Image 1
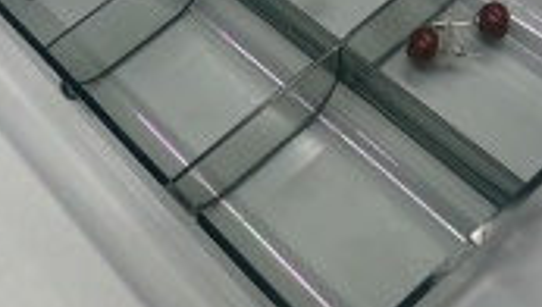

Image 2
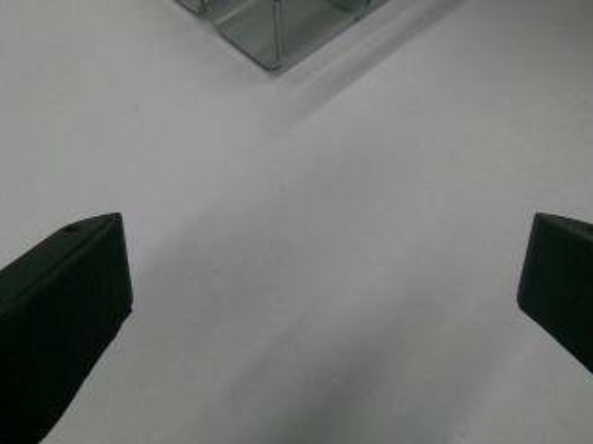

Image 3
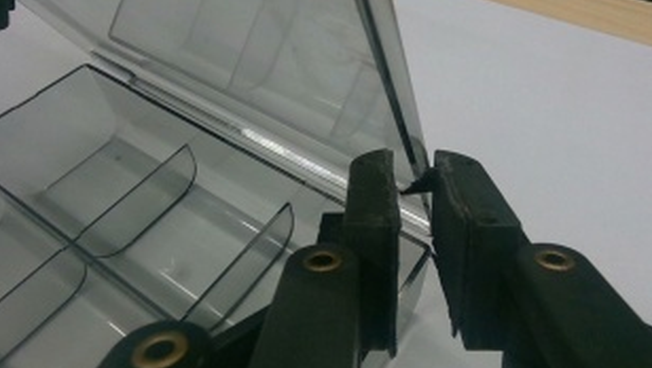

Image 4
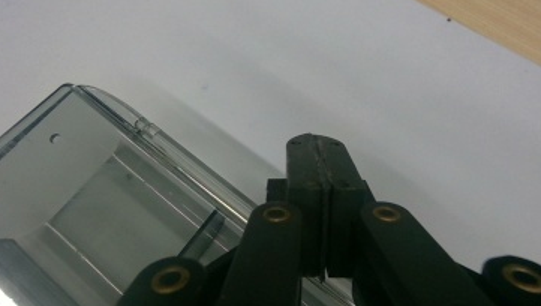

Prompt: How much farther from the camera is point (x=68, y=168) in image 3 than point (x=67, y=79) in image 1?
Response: 8.3 centimeters

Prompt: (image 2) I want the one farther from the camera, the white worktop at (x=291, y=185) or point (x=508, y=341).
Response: the white worktop at (x=291, y=185)

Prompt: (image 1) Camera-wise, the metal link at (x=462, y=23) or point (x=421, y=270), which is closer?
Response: point (x=421, y=270)

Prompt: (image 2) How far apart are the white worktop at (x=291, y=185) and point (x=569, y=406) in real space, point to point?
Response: 12.5 centimeters

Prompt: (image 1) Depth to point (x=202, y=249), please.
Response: 18.4 centimeters

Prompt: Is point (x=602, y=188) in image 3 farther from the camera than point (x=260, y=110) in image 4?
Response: yep

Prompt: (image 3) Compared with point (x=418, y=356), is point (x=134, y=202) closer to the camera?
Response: nope

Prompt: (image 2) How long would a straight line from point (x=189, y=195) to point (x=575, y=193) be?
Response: 16.0 centimeters

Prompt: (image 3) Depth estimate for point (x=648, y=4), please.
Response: 32.6 centimeters

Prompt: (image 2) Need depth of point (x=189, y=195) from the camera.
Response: 17.0 centimeters

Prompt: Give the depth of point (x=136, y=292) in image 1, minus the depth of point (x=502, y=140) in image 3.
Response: -5.1 centimeters

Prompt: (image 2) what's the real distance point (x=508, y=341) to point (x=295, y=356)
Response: 7.4 centimeters

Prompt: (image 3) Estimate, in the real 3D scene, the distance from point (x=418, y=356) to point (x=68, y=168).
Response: 19.0 centimeters

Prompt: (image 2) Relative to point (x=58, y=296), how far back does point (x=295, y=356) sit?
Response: 7.3 centimeters

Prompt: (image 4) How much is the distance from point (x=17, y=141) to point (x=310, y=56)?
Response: 14.7 centimeters

